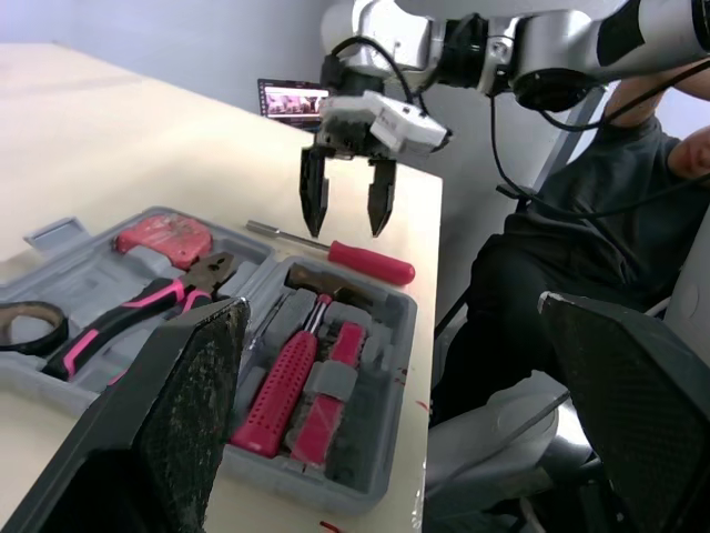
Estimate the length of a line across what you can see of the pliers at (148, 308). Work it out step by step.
True size: about 14.2 cm
Endpoints: (45, 365), (233, 263)
Size in pixels = sqrt((233 - 45)^2 + (365 - 263)^2) = 214 px
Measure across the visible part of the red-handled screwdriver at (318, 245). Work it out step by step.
True size: about 17.0 cm
Endpoints: (247, 222), (412, 277)
Size in pixels = sqrt((412 - 247)^2 + (277 - 222)^2) = 174 px
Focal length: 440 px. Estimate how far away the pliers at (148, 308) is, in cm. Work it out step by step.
Depth = focal length * true size / size in pixels = 440 * 14.2 / 214 = 29.2 cm
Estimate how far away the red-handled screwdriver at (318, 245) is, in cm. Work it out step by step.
Depth = focal length * true size / size in pixels = 440 * 17.0 / 174 = 43.0 cm
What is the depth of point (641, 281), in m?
0.968
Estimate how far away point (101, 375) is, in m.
0.226
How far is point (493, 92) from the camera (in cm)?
39.1
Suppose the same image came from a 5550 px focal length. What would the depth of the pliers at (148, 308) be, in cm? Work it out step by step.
Depth = focal length * true size / size in pixels = 5550 * 14.2 / 214 = 368.3 cm
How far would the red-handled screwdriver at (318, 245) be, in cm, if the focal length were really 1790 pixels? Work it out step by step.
Depth = focal length * true size / size in pixels = 1790 * 17.0 / 174 = 174.9 cm
